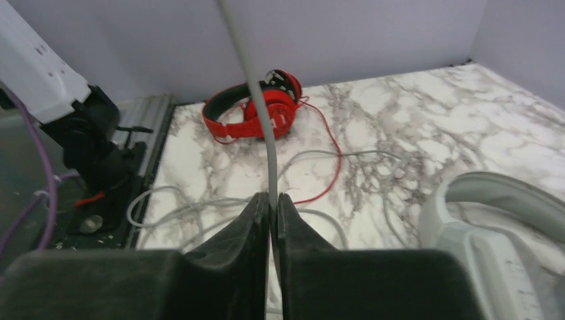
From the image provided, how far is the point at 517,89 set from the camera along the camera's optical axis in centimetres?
57.5

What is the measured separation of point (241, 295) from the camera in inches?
2.08

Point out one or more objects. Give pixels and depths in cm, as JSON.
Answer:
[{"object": "red-and-black headset", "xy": [282, 113], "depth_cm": 47.4}]

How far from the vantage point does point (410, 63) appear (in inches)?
28.13

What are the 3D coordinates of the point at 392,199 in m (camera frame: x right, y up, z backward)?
(0.148, -0.052, -0.395)

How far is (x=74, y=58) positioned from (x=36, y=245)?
0.414 m

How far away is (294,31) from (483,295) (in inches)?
22.70

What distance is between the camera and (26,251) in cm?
38.3

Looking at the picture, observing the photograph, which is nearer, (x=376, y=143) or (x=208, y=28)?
(x=376, y=143)

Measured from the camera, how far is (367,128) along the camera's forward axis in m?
0.521

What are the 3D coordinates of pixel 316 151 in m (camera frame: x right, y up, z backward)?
(0.053, 0.017, -0.484)

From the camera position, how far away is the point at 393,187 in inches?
16.19

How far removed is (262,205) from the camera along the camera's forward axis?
118mm

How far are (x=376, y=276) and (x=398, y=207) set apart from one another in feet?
1.259

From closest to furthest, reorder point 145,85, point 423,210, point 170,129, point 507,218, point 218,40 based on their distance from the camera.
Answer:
point 423,210 < point 507,218 < point 170,129 < point 218,40 < point 145,85

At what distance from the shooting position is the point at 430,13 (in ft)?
2.114

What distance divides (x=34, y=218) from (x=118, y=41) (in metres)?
0.377

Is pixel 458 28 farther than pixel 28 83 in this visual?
Yes
